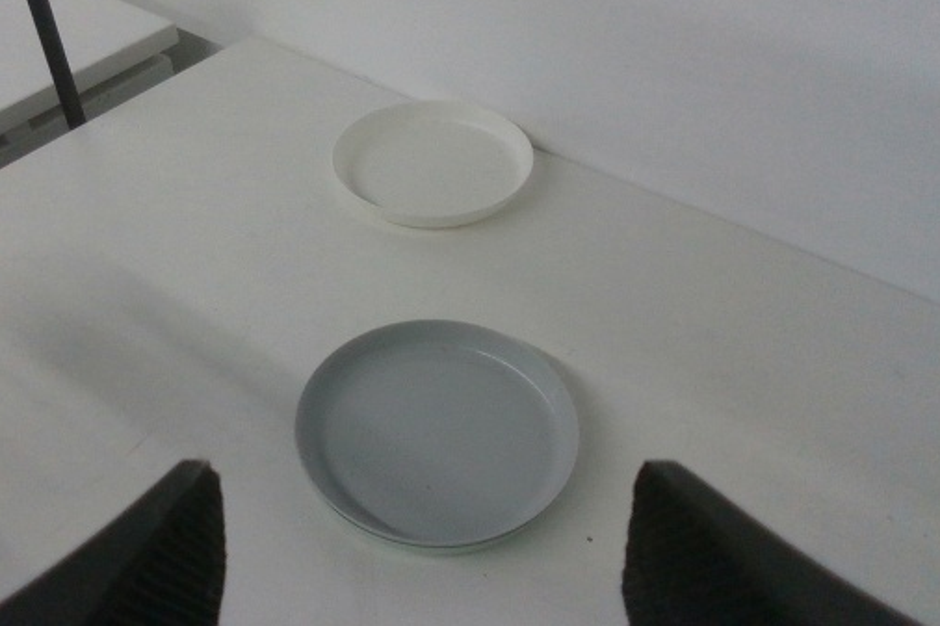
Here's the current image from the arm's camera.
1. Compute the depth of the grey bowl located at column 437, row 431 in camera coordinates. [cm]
56.0
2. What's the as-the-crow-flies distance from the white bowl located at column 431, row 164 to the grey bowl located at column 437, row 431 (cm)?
29.6
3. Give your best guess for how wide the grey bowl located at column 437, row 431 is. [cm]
18.3
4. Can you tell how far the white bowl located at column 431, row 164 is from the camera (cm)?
76.7
